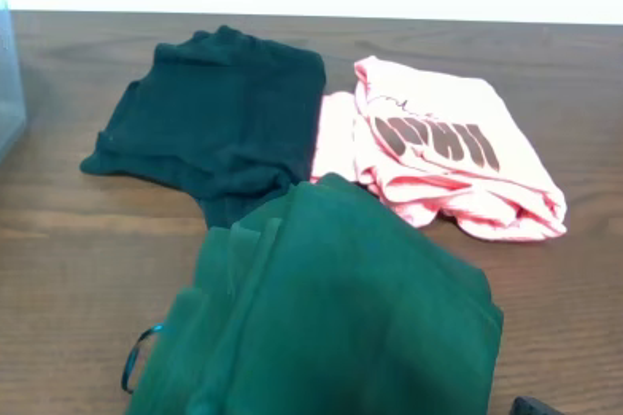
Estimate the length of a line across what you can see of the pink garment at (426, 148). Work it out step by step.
True size ≈ 15.7 cm
Endpoints: (319, 126), (548, 174)
Apparent size = √((548 − 319)² + (174 − 126)²) = 234 px
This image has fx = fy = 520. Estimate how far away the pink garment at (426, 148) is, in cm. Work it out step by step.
Distance = focal length × true size ÷ apparent size = 520 × 15.7 ÷ 234 = 34.9 cm
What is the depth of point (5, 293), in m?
0.283
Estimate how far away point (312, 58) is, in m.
0.436
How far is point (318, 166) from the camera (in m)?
0.363
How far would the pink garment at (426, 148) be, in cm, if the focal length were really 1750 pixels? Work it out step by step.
Distance = focal length × true size ÷ apparent size = 1750 × 15.7 ÷ 234 = 117.4 cm
